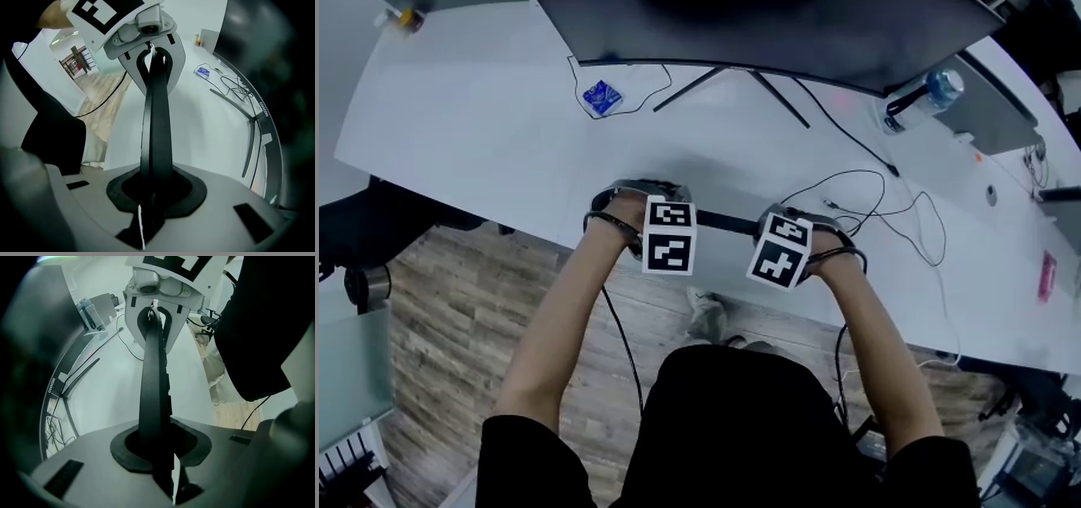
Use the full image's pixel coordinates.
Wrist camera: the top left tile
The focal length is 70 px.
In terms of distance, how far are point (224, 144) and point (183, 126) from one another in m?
0.135

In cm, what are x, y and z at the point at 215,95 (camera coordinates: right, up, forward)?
(22.4, 12.0, 24.0)

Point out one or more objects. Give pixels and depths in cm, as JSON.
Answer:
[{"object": "keyboard", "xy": [156, 123], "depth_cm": 8.2}]

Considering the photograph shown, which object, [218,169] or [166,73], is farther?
[218,169]

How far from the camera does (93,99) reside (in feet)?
4.301

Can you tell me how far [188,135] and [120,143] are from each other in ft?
0.567

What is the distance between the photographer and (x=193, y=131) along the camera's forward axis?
184 millimetres

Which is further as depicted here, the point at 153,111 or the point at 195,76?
the point at 195,76

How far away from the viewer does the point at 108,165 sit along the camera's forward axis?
0.488 ft

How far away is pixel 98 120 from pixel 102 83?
1204mm

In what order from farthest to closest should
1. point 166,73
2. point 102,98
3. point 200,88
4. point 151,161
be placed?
point 102,98 → point 200,88 → point 166,73 → point 151,161

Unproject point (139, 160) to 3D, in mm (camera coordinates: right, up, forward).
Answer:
(-43, -80, 158)

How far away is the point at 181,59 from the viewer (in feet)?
0.290

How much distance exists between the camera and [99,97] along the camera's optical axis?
1331 mm

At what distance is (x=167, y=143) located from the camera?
0.245ft

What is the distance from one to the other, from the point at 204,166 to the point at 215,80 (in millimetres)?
386

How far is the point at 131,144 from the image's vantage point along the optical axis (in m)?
0.171

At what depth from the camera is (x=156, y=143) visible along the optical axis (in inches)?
2.93
